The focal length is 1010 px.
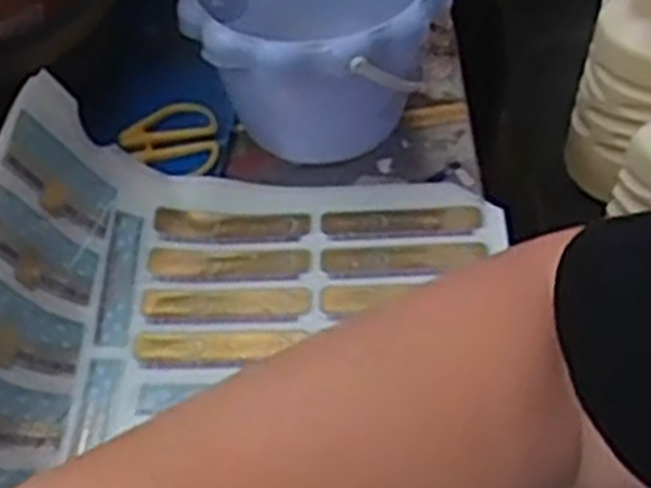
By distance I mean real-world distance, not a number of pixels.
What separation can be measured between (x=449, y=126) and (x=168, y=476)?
0.408m

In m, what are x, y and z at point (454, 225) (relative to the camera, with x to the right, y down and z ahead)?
(0.075, -0.012, 0.598)

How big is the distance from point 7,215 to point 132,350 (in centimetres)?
10.3

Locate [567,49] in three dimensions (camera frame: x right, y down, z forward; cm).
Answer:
(26.6, -21.5, 111.0)

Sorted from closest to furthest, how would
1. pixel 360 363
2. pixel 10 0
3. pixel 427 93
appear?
pixel 360 363 < pixel 10 0 < pixel 427 93

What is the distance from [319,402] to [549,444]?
8.6 centimetres

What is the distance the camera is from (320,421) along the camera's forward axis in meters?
0.322

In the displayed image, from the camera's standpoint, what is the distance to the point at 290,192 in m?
0.622

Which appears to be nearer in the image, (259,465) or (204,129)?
(259,465)

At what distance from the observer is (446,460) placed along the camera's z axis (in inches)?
13.19

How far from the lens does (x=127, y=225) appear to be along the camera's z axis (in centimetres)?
59.4

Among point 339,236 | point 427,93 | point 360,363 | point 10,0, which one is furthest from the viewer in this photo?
point 427,93

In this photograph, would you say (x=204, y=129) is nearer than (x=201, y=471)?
No

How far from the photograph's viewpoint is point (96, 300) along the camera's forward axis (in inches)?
22.30

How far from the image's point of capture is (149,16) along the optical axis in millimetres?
699

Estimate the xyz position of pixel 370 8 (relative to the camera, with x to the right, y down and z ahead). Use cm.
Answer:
(2.9, -15.1, 63.7)

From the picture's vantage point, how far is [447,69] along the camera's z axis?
0.699m

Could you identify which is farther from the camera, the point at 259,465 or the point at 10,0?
the point at 10,0

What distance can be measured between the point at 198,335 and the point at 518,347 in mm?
255

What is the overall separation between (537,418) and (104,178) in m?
0.324

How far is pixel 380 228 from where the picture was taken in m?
0.602

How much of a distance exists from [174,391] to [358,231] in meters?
0.147

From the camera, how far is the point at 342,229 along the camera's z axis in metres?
0.605
